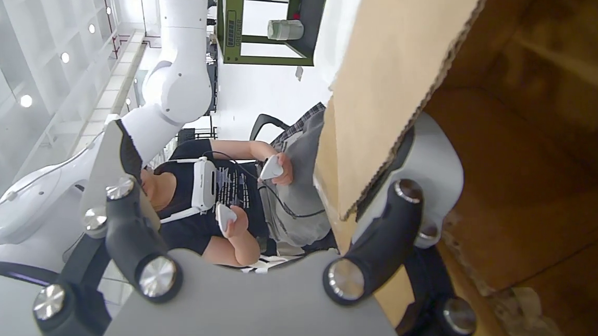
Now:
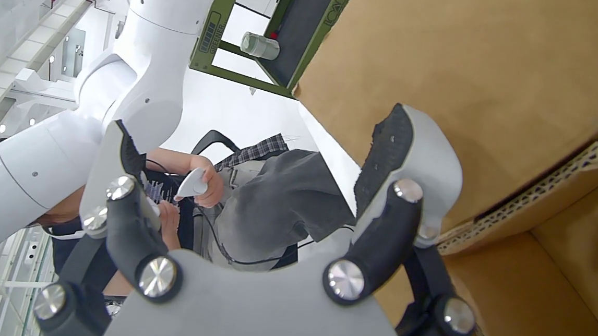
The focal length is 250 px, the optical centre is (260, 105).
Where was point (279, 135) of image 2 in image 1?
[320, 104]
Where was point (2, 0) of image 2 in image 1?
[78, 63]
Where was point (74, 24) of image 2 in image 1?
[138, 67]
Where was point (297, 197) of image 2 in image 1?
hidden
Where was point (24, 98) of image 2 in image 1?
hidden
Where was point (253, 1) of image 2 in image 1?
out of view
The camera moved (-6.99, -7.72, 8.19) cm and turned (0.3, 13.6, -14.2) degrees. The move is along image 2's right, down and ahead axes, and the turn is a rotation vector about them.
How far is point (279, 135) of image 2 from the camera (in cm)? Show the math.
Match in image 1: (320, 104)
Lens distortion: small
Without the rotation = (320, 104) rotated by (-0.3, -13.6, 14.2) degrees = (258, 112)
Shift in y = 112 - 135 = -23 px
Pixels from centre = 112 - 105 = 7 px
Depth = (focal length × move down - pixels from centre × move ahead) / shift = (250 × (-7.72) - 7 × 8.19) / (-23) = (-1930 - 57.33) / (-23) = -1987.33 / (-23) = 86.4 cm
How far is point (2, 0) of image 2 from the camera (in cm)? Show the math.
Match in image 1: (78, 63)
Lens distortion: too large to triangulate
Depth ≈ 432.4 cm
